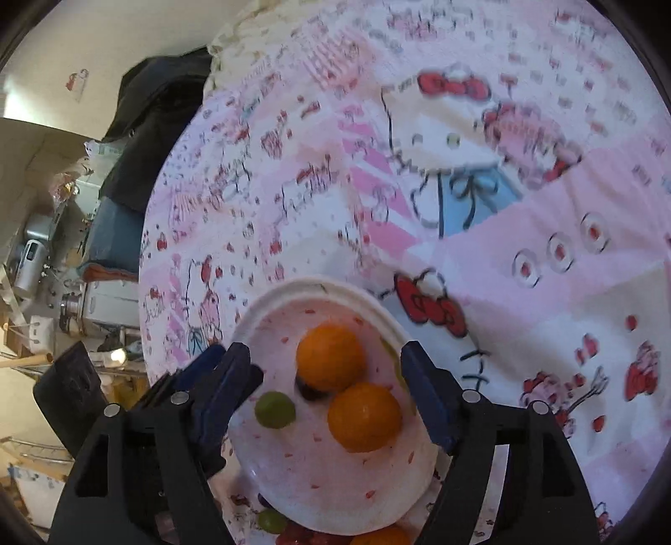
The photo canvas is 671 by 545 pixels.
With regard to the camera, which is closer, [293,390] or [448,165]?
[448,165]

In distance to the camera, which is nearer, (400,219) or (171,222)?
(400,219)

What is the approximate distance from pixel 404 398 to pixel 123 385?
6.828 ft

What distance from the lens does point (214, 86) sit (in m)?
0.562

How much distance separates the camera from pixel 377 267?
146mm

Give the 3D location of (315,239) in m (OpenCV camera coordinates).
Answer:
(-0.007, -0.030, 0.191)

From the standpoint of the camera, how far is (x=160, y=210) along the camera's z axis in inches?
15.23

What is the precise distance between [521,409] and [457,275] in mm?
70

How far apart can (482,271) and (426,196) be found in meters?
0.054

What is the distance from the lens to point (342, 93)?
20.5cm

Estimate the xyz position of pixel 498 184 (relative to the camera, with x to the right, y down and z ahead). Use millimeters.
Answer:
(90, -49, 106)

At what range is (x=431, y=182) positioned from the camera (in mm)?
136

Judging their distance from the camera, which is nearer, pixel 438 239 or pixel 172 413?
pixel 172 413

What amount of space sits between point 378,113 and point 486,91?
8.8 cm

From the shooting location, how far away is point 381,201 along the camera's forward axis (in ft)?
0.486

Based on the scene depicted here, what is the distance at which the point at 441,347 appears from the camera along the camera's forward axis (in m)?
0.126

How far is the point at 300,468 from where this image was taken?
176mm

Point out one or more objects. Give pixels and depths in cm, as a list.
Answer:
- bed [482,201]: 11.3 cm
- grape [275,410]: 18.2 cm
- plate [289,474]: 17.7 cm
